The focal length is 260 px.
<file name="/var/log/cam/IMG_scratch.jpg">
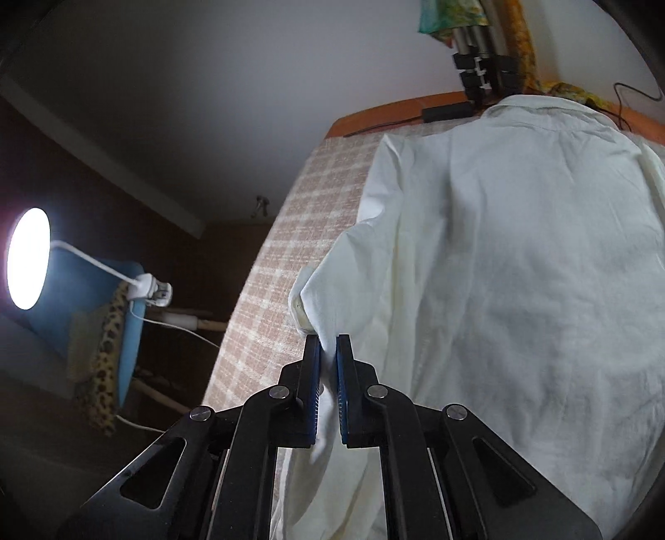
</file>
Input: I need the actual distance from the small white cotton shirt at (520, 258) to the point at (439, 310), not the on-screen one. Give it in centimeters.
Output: Around 7.2 cm.
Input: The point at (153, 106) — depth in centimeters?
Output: Around 50.3 cm.
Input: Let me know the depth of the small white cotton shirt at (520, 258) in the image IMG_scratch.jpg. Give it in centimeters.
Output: Around 14.3 cm.
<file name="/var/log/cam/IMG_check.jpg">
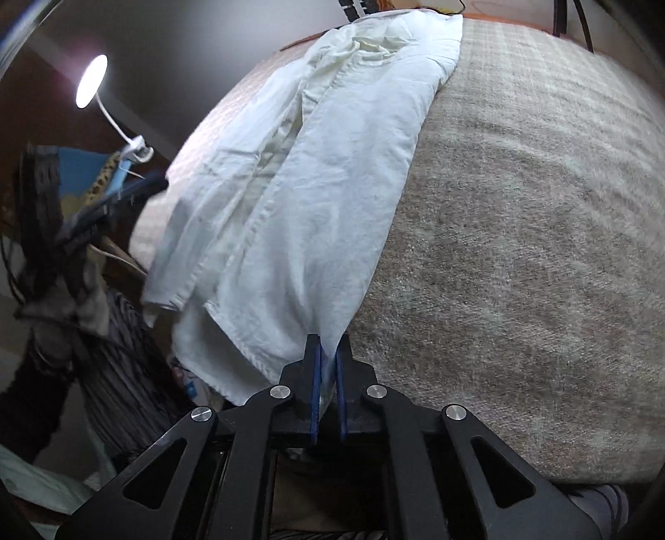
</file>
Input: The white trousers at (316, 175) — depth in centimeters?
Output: Around 15.8 cm.
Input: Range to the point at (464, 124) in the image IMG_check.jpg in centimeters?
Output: Around 13.0 cm.
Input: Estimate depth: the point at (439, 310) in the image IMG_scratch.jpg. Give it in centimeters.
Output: Around 16.3 cm.
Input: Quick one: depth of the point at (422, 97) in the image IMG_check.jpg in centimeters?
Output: Around 14.2 cm.
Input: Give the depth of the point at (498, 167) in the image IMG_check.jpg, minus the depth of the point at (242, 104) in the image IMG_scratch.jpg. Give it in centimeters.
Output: -34.7 cm.
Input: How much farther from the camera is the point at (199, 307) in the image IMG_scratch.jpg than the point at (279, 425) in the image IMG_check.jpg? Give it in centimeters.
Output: 95.2 cm.
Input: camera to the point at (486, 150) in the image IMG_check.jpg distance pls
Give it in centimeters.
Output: Around 11.6 cm.
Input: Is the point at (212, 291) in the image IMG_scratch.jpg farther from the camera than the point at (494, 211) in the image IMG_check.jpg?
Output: Yep.
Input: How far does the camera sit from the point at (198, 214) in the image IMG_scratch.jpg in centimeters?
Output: Around 122.8 cm.
